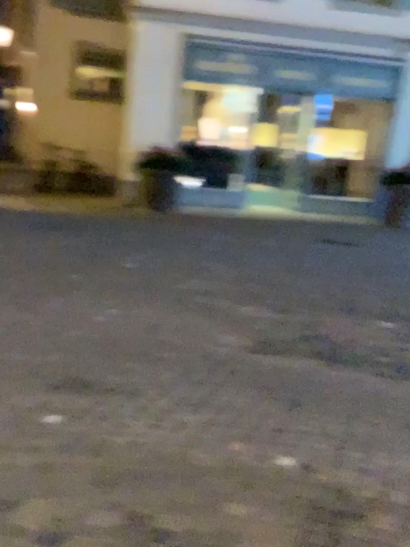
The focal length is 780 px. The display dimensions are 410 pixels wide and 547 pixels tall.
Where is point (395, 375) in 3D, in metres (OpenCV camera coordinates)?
(1.14, 0.61, 4.70)

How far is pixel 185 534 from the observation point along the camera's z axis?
2.55 m

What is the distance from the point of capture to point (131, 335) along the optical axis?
4.86 m

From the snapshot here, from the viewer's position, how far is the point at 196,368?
4346 millimetres

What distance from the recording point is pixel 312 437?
3520 mm

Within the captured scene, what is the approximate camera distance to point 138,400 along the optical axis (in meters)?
3.74

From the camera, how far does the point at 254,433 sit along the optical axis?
11.4 feet

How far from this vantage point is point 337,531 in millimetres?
2675

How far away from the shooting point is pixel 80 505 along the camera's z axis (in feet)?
8.72

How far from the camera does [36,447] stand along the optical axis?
10.1 ft
